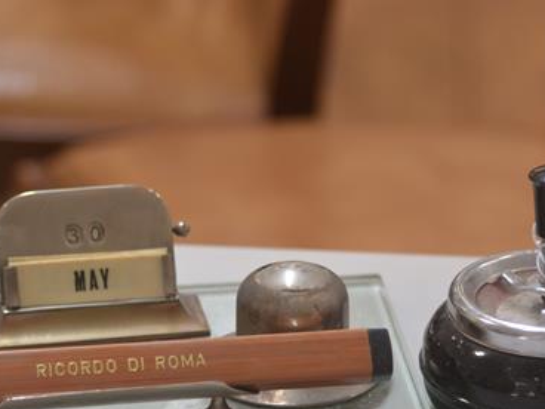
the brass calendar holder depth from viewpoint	111.0 centimeters.
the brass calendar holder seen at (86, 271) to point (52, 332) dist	3.1 centimeters.
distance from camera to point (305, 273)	109.2 centimeters.
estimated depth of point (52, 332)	110.8 centimeters.
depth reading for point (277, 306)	107.4 centimeters.
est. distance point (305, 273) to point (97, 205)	9.8 centimeters.
